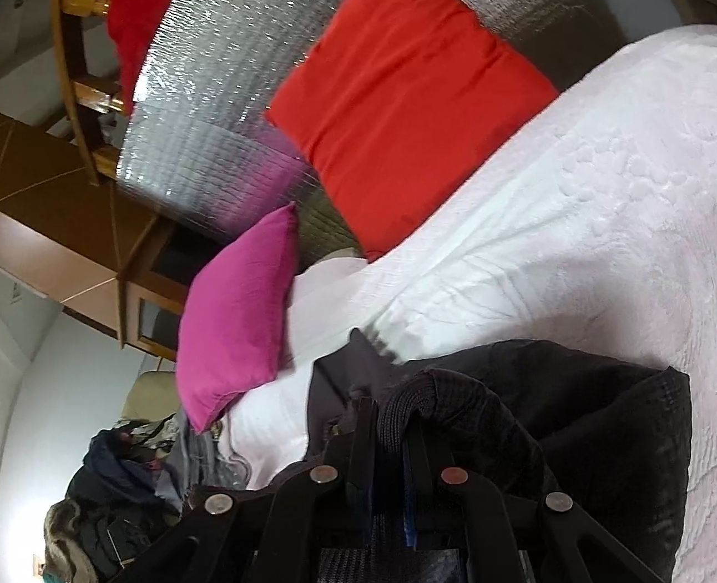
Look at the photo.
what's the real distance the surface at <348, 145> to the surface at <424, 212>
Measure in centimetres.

~16.7 centimetres

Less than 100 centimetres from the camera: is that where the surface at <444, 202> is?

yep

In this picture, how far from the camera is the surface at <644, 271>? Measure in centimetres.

~16.0 centimetres

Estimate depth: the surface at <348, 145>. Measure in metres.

~0.497 metres

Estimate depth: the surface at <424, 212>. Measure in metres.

~0.450 metres

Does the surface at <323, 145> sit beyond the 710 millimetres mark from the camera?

nope

